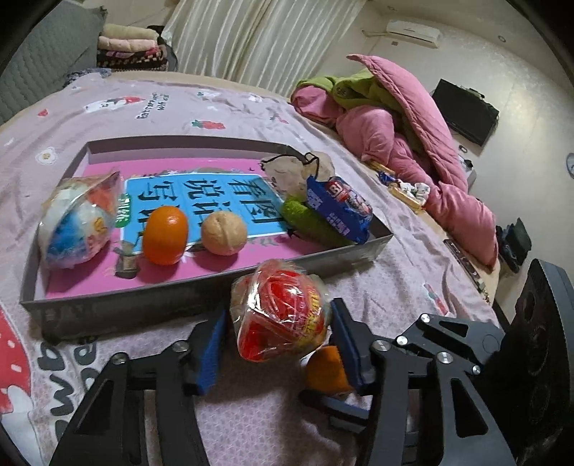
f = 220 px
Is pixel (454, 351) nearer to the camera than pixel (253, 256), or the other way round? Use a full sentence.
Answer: In the comparison between pixel (253, 256) and pixel (454, 351), the closer to the camera is pixel (454, 351).
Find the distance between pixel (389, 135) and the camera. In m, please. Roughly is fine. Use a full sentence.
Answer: Pixel (389, 135) has a depth from the camera of 0.56m.
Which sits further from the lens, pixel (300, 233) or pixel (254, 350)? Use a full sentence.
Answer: Seen from the camera, of pixel (254, 350) and pixel (300, 233) the further one is pixel (300, 233).
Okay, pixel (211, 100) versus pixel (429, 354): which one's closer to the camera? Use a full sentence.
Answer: Out of pixel (211, 100) and pixel (429, 354), closest to the camera is pixel (429, 354).
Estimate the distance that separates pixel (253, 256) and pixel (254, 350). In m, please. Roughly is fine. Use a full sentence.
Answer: From pixel (253, 256) to pixel (254, 350) it is 0.09m.
